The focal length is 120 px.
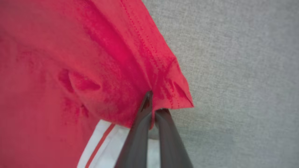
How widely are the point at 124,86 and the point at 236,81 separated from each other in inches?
4.06

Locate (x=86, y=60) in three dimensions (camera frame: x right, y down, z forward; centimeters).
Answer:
(-5.7, -2.0, 10.3)

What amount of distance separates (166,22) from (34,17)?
12.1cm

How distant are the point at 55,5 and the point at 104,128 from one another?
0.119 meters

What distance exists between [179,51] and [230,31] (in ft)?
0.161

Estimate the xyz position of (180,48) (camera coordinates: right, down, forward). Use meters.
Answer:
(0.027, -0.031, 0.101)

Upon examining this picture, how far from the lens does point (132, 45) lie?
98 mm

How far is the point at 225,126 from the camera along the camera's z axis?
0.109 meters

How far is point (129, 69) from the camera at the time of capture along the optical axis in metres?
0.103

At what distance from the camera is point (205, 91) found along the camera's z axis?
0.344 ft

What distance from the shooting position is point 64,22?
99mm

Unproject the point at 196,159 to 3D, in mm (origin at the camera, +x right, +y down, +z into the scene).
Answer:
(48, 78, 115)

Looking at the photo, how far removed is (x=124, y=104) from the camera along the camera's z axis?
0.107m

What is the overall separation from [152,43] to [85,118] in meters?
0.094

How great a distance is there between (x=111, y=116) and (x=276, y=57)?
16.7cm

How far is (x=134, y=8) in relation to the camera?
9.5 cm

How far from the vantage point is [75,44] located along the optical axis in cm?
10.2

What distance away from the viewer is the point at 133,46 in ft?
0.322
